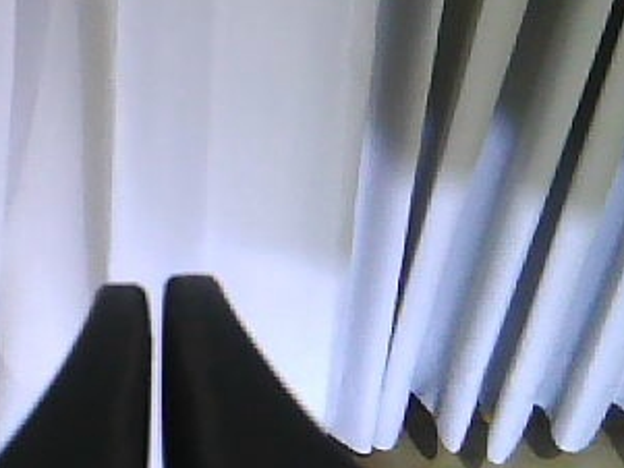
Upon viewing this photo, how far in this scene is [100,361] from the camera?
0.099 m

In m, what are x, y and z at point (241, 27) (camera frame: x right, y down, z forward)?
(-0.057, -0.174, 0.869)

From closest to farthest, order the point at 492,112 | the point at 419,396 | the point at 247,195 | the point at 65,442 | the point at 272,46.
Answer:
the point at 65,442, the point at 272,46, the point at 247,195, the point at 492,112, the point at 419,396

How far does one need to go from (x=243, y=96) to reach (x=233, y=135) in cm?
3.9

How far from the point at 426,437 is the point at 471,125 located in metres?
0.495

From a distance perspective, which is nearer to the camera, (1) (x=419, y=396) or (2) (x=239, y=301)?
(2) (x=239, y=301)

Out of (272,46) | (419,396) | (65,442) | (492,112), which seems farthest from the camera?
(419,396)

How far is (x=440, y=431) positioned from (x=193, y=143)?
0.600 meters

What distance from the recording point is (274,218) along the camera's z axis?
962 millimetres

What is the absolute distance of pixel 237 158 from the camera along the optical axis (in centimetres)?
92.9

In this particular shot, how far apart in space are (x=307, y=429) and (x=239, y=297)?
0.911 m

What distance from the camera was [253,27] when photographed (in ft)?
2.855

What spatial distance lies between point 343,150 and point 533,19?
265mm

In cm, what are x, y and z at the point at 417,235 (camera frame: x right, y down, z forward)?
(11.2, 0.0, 115.8)

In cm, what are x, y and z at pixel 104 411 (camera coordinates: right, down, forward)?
(-1.8, 1.5, 9.0)

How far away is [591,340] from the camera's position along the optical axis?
1.298 meters

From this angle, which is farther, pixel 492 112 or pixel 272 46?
pixel 492 112

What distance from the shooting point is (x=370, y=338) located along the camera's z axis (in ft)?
3.984

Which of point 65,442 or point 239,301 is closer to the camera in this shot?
point 65,442

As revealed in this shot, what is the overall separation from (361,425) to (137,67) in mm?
619

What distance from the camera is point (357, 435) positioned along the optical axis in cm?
130.6

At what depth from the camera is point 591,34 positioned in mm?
1025

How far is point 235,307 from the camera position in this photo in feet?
3.280
